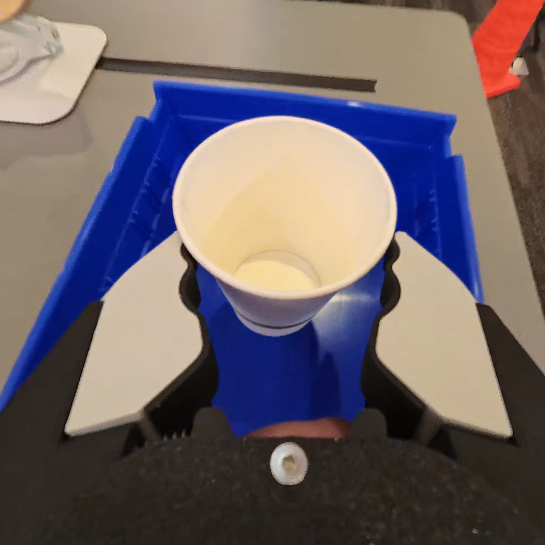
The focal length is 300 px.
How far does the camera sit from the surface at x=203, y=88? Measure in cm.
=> about 21 centimetres
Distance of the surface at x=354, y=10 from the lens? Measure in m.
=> about 0.40 metres
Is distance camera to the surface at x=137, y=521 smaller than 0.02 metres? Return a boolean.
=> false
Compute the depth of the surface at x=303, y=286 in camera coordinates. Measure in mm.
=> about 171 millimetres
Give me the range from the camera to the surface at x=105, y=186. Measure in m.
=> about 0.18 metres
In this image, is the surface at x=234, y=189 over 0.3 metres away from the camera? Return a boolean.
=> false
